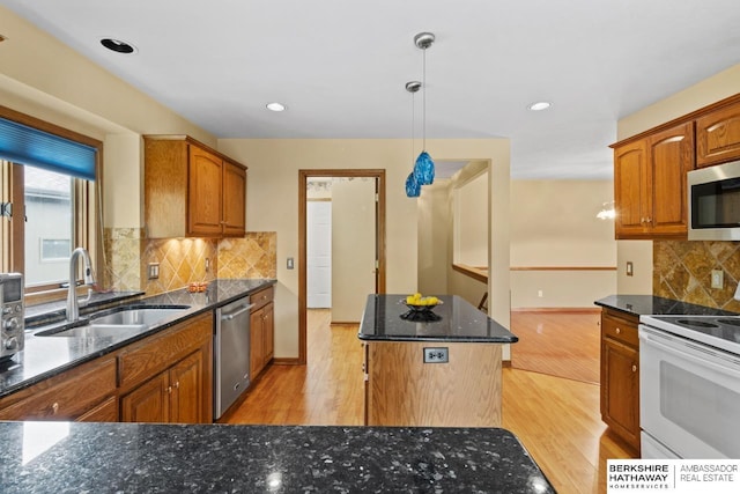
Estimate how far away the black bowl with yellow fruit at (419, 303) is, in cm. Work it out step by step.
Edges: (404, 299), (441, 304)
True span ≈ 22.3 cm
Span in pixels = √((441 − 404)² + (304 − 299)²) = 37 px
Focal length ≈ 350 px
Distance from the camera = focal length × true span ÷ span in pixels = 350 × 22.3 ÷ 37 = 210.9 cm
